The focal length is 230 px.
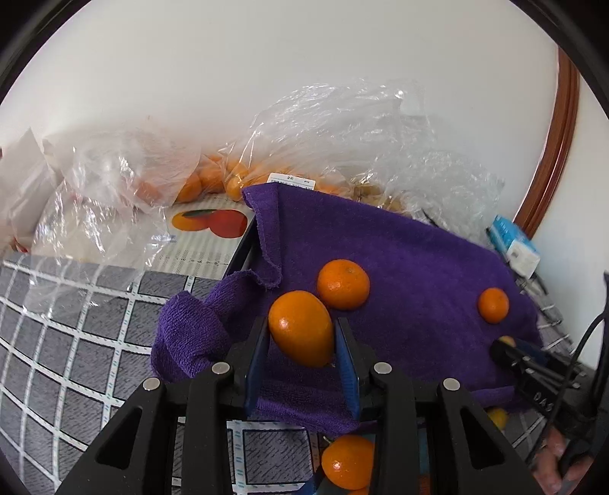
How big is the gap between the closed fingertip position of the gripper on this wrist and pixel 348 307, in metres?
0.05

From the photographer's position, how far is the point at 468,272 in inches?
9.85

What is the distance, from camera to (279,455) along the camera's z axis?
0.310 feet

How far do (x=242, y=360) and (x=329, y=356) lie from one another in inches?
1.80

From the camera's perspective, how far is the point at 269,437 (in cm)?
10.2

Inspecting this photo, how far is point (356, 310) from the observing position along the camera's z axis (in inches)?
6.95

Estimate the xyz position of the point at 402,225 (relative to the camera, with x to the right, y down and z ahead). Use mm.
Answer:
(118, -45, 249)

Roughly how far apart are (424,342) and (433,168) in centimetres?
26.2

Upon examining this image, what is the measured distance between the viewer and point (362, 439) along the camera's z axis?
0.09 metres

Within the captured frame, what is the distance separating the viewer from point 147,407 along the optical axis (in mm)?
50

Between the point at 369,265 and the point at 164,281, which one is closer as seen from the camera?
the point at 164,281

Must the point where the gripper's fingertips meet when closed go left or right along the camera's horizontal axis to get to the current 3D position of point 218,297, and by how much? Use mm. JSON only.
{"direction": "left", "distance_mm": 44}

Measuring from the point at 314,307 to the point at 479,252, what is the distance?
27.7cm

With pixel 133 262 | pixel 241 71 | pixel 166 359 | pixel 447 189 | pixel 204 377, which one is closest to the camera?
pixel 204 377

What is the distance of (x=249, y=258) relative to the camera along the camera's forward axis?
0.17 metres

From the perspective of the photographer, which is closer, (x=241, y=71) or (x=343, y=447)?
(x=343, y=447)

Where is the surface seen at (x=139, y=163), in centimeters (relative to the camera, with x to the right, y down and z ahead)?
(-16.6, -10.4, 18.3)

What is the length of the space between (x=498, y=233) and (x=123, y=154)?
0.67 metres

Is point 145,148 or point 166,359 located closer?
point 166,359

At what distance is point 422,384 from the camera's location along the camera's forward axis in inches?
2.64

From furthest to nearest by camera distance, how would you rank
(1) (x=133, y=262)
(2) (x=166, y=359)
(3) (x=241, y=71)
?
(3) (x=241, y=71) → (1) (x=133, y=262) → (2) (x=166, y=359)

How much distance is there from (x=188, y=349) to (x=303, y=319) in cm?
5.5

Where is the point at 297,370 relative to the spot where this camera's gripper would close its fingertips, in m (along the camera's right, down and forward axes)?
(-0.002, 0.029, 0.000)

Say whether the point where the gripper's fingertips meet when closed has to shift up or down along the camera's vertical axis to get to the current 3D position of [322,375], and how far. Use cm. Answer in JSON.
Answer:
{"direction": "down", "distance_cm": 3.3}

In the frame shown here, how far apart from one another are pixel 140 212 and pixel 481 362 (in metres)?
0.34

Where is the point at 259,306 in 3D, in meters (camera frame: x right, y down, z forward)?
(-0.028, 0.029, 0.158)

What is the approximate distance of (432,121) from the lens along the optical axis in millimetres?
296
